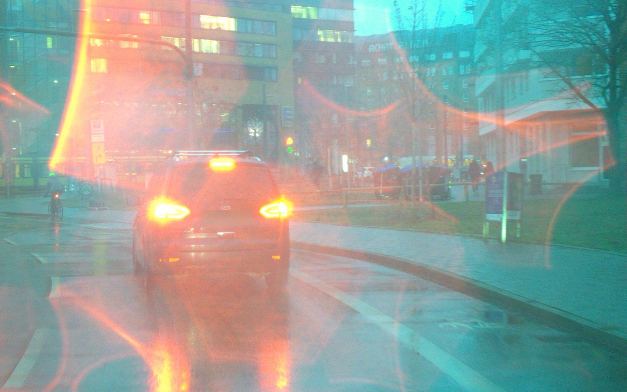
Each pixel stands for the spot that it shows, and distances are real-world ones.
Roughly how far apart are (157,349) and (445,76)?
16314 millimetres

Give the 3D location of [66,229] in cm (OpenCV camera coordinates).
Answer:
(-1027, 154, 4694)

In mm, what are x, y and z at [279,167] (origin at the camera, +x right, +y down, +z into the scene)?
(-386, -287, 13345)

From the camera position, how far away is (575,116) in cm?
5534

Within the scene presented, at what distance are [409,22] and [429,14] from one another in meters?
0.72

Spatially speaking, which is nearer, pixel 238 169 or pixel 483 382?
pixel 483 382

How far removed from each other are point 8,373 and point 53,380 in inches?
16.2

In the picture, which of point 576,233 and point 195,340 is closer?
point 195,340

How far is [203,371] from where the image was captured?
13.1 m

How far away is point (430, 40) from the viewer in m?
28.3

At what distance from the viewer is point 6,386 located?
8.20 m

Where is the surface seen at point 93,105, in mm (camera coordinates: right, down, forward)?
(-9170, -3607, 47107)

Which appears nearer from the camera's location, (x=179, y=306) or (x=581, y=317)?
(x=581, y=317)

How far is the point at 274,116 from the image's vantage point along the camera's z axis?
13329 mm

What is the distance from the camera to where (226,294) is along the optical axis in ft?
43.6

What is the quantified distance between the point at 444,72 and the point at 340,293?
15289mm

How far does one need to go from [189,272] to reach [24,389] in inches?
207

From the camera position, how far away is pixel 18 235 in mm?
46563

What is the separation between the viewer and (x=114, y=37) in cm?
4699

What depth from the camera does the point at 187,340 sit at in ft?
43.3

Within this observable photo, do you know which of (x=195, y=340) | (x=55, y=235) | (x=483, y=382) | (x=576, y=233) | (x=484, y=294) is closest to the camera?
(x=483, y=382)

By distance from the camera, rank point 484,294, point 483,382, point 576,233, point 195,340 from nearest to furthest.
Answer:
1. point 483,382
2. point 195,340
3. point 484,294
4. point 576,233

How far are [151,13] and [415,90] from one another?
2177cm
